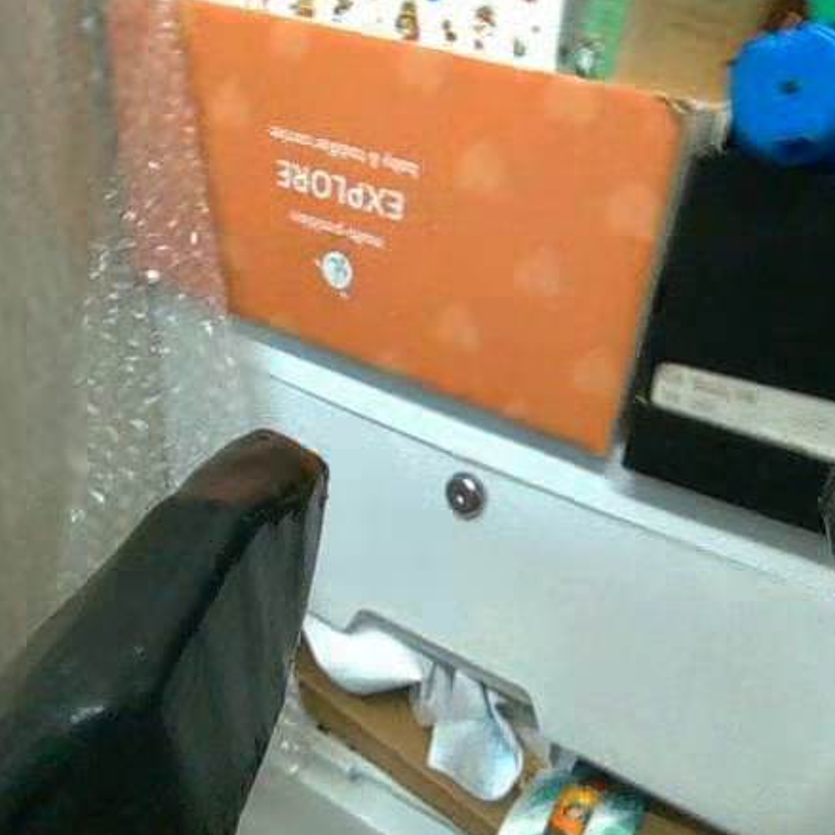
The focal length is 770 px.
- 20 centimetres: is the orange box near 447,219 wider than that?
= No
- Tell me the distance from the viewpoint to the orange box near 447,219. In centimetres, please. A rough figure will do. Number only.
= 31
